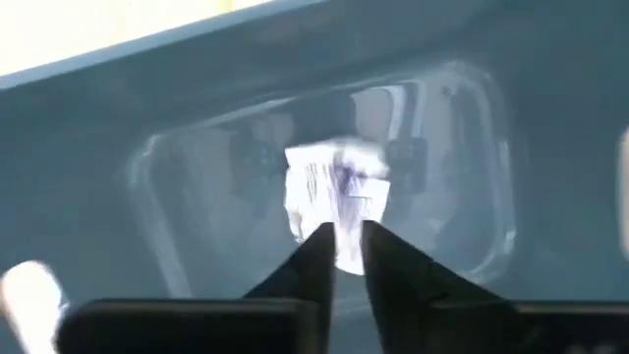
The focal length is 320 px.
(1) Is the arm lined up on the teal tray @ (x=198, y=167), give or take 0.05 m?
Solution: no
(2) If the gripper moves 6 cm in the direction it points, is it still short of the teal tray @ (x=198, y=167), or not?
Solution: no
